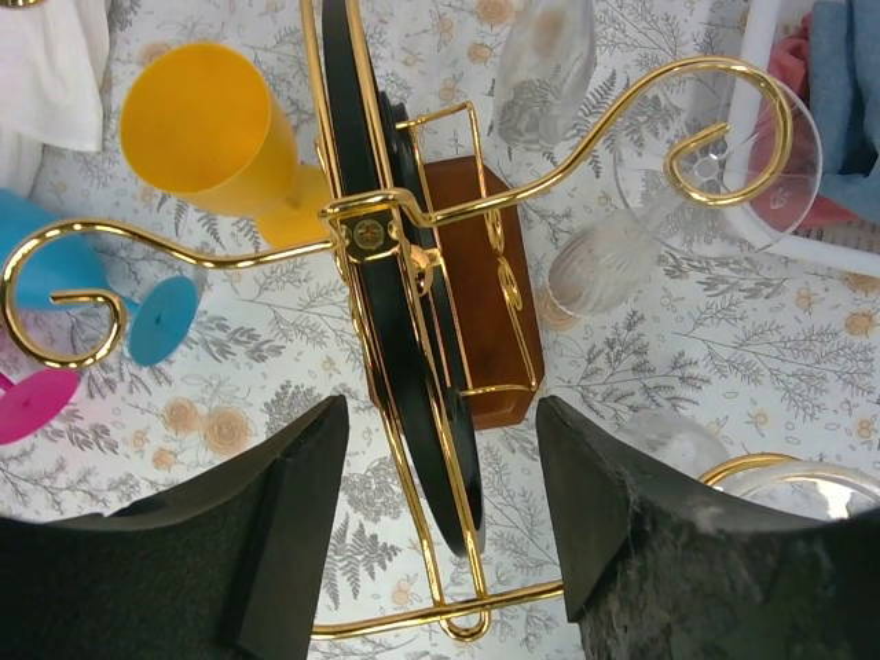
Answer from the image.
Should someone push the yellow goblet at (206, 131) rightward, as the camera sees it, to bring it within the gripper's reach?
yes
To slide the white basket at (847, 246) to the nearest side edge of the photo, which way should it move, left or right?
right
